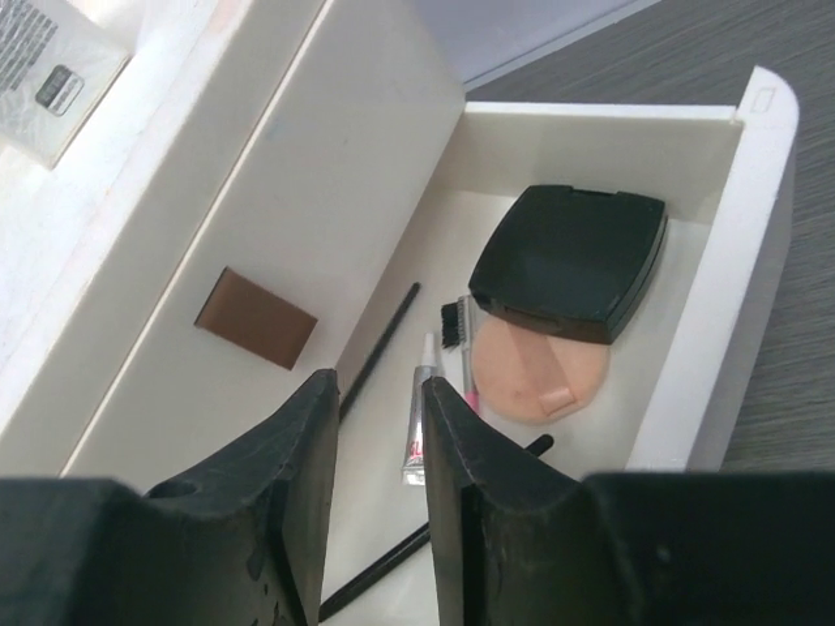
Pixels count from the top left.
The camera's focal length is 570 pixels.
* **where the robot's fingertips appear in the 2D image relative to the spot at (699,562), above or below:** Above
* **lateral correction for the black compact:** Right
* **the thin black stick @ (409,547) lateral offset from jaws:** 1.2 centimetres to the right
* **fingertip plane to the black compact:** 7.5 centimetres
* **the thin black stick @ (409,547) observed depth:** 24.0 centimetres
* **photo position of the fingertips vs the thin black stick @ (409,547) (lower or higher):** Higher
